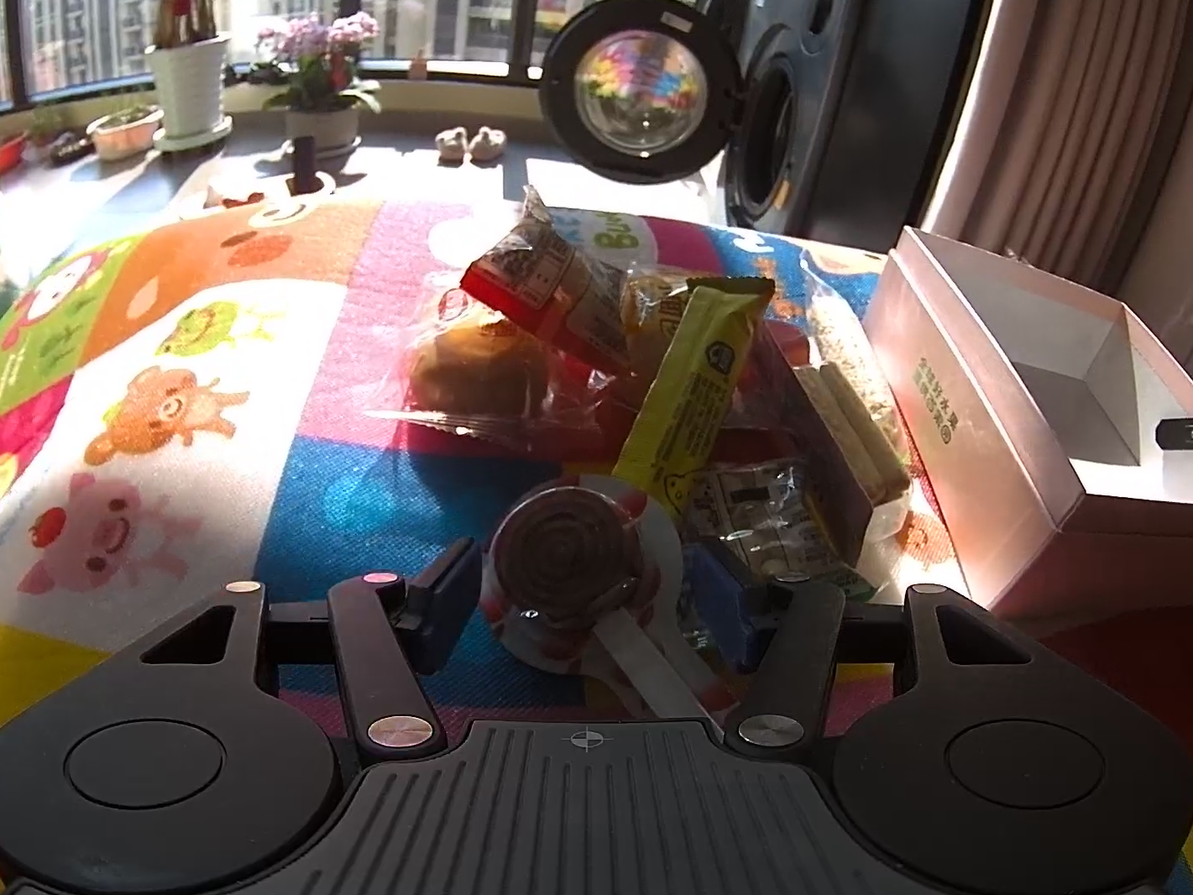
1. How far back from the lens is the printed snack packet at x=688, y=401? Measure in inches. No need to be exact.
Close to 8 inches.
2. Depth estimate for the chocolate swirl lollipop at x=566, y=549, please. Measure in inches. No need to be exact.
6 inches from the camera.
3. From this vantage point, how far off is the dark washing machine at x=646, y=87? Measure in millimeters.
1424 millimeters, roughly.
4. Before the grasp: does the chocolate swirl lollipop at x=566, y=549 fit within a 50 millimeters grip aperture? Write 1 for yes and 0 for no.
1
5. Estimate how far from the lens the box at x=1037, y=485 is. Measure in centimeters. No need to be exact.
Looks like 16 centimeters.
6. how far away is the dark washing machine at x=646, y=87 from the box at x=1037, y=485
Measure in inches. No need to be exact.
Close to 59 inches.
